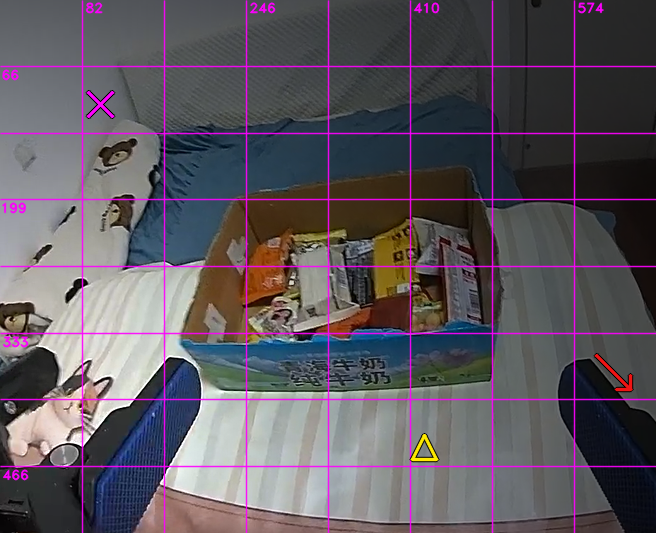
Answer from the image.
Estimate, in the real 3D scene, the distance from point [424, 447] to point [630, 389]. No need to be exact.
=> 9 inches.
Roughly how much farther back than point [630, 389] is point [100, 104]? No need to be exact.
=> 47 inches.
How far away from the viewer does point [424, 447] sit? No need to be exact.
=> 16 inches.
